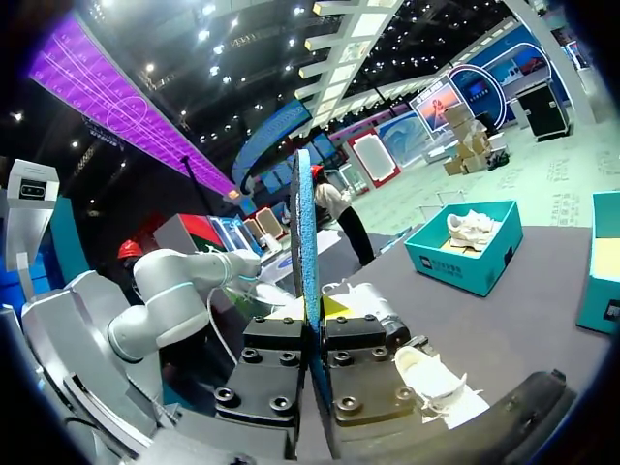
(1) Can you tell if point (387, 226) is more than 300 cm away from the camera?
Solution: yes
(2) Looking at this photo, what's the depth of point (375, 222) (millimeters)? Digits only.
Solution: 4647
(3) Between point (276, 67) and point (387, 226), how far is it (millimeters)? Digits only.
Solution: 6312
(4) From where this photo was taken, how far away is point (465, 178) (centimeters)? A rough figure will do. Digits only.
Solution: 327
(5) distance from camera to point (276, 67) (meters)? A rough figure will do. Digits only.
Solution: 5.53
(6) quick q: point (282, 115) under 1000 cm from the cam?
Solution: yes
